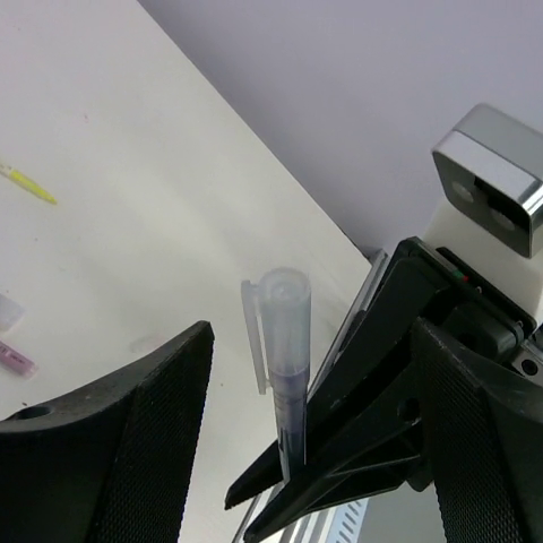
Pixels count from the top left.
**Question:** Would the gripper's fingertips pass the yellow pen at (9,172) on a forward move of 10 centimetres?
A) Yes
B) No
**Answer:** B) No

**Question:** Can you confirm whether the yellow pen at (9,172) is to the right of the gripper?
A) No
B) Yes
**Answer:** A) No

